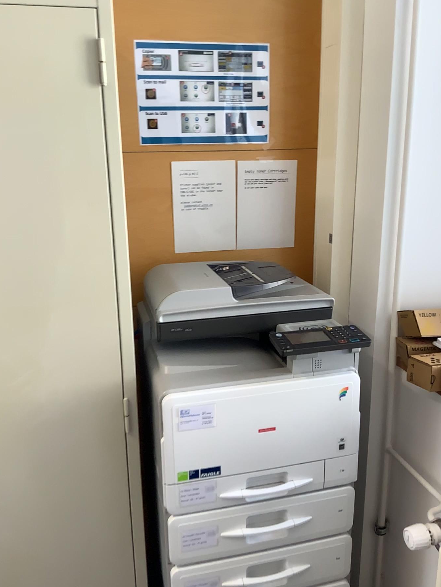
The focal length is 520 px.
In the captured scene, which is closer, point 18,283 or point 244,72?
point 18,283

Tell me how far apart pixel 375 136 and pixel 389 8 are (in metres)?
0.31

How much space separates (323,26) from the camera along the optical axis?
5.30 ft

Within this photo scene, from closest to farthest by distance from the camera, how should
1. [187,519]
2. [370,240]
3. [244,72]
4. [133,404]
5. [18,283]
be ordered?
[18,283] < [187,519] < [133,404] < [370,240] < [244,72]

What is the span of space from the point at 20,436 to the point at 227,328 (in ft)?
1.85

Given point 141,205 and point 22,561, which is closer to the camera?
point 22,561

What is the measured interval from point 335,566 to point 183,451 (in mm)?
588

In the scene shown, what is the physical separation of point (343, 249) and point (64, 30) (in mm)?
973

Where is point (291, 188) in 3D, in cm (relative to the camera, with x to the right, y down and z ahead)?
(24, -36, 177)

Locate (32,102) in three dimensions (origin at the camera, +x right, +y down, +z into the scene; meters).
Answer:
(-0.38, -0.39, 1.05)

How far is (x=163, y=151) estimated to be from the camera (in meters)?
1.63

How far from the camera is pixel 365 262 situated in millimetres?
1515

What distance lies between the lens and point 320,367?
1261 mm

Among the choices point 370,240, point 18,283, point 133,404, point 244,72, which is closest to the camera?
point 18,283

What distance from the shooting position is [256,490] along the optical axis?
1.29 metres

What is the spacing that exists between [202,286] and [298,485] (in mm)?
552

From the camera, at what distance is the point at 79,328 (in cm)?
119

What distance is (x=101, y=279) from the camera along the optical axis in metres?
1.18

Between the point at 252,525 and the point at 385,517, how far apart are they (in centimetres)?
60

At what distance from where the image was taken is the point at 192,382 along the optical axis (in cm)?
123

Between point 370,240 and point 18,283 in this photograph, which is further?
point 370,240

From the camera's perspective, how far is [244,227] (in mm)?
1772

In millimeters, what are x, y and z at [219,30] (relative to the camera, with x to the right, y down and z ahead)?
(-1, -804, 1581)
